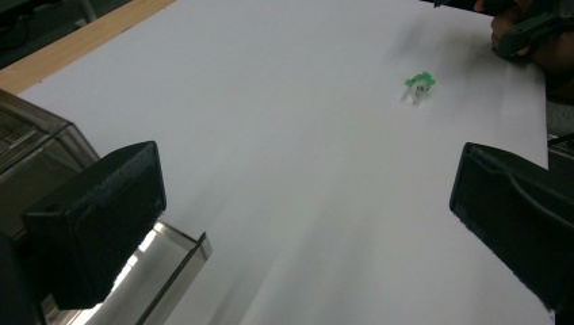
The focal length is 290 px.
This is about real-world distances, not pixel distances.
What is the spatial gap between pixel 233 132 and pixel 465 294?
8.86 inches

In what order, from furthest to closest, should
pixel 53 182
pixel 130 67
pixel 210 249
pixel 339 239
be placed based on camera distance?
pixel 130 67 > pixel 339 239 > pixel 210 249 > pixel 53 182

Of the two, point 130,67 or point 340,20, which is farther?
point 340,20

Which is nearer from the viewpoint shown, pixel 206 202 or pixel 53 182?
pixel 53 182

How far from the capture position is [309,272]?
20.3 cm

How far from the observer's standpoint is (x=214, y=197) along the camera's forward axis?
239 millimetres

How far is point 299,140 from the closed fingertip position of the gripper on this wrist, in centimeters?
17.0

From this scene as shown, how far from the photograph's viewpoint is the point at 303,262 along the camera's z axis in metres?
0.208

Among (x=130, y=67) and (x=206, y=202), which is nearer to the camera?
(x=206, y=202)

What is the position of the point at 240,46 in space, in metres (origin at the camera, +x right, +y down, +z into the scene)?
(-0.059, -0.147, 0.371)

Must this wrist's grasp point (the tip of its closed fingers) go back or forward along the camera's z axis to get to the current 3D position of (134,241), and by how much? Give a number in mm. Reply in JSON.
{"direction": "back", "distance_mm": 36}

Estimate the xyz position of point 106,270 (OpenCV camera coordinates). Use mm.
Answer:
(-39, 23, 62)

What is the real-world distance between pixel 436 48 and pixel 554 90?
147 millimetres

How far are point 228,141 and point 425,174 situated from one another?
0.180 meters

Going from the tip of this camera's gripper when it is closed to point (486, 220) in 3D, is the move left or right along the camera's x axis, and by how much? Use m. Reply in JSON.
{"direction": "right", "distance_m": 0.045}

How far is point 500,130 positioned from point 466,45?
0.152 metres

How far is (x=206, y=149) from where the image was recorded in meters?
0.269

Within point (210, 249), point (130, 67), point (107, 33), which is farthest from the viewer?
point (107, 33)

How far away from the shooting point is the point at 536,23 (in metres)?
0.245

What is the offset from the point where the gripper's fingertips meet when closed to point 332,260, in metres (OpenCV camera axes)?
(0.027, 0.074, 0.101)

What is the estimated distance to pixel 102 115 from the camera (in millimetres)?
293

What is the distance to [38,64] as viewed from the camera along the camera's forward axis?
0.367 metres

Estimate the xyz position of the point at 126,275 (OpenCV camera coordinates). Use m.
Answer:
(-0.110, 0.077, 0.200)

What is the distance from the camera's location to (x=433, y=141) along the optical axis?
0.279 m

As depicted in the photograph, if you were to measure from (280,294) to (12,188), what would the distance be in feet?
0.510

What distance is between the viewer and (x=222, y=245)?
0.214 metres

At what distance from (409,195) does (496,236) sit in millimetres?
179
